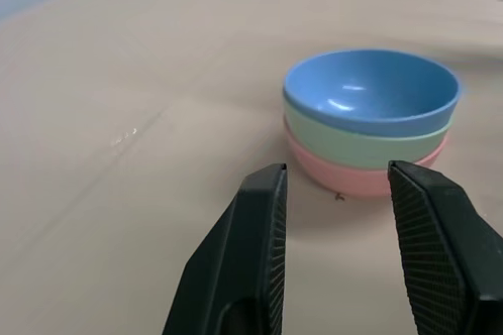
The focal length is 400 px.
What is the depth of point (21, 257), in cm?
29.0
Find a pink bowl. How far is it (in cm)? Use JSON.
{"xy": [345, 180], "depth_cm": 28.6}
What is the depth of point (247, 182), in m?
0.082
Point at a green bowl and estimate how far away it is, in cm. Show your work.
Position in the image: (345, 148)
Opposite edges: (291, 130), (435, 147)
Size in pixels = √((435 - 291)² + (147 - 130)²) = 145 px
Actual size ≈ 10.3 cm
Distance = focal length × actual size / size in pixels = 400 × 10.3 / 145 = 28.4 cm
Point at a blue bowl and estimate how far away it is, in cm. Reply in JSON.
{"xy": [375, 93], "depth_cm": 35.4}
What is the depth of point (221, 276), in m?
0.060
